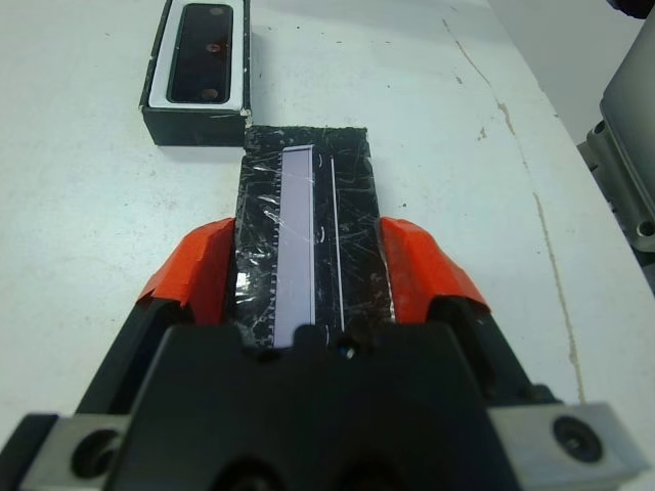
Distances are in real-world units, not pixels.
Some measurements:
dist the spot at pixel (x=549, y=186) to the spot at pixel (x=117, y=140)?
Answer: around 0.229 m
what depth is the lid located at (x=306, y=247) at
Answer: around 0.112 m
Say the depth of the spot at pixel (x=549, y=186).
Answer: around 0.166 m
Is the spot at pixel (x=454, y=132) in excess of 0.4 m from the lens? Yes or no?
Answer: no
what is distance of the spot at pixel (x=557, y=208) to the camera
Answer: around 0.160 m
